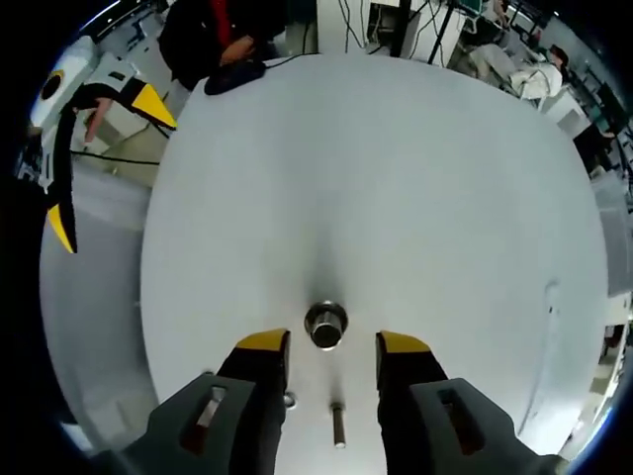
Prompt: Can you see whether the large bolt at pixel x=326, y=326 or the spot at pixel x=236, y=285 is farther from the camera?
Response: the spot at pixel x=236, y=285

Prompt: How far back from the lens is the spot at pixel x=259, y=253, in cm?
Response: 19.4 cm

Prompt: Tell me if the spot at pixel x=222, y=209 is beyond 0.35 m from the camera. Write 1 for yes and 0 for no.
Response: 0

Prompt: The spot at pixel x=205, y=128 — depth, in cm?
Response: 23.6 cm

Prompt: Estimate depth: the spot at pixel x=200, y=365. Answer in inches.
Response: 6.7 in

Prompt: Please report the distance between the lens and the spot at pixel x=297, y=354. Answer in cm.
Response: 17.3 cm

